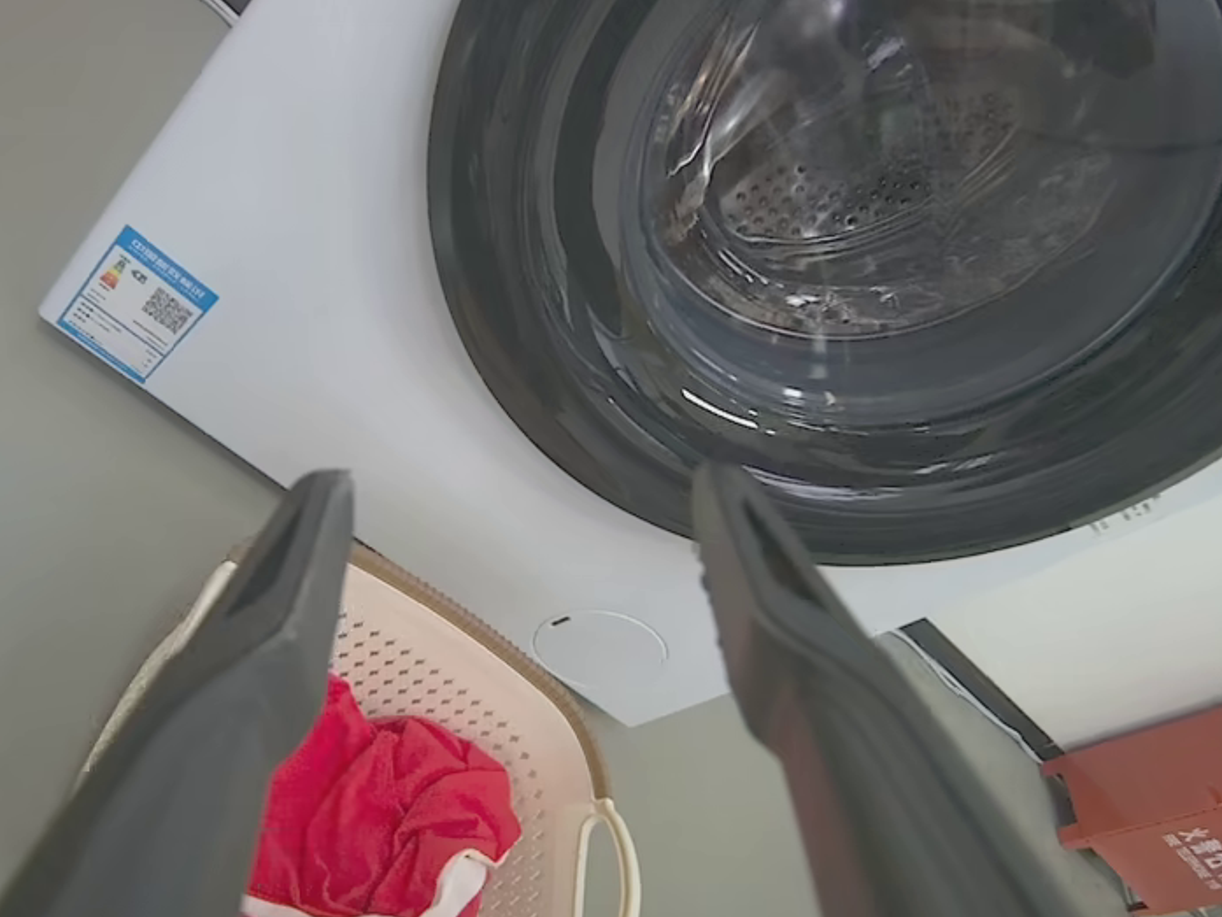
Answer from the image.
Operator: If something struck the blue-edged label at pixel (144,302) on its left as seen in the photo, would the blue-edged label at pixel (144,302) move toward the edge or the middle of the frame?
Robot: the middle
Operator: Suppose the image is cut in two down the middle and only the left piece is saved. Is the laundry basket at pixel (425,661) in the saved piece?
Robot: yes
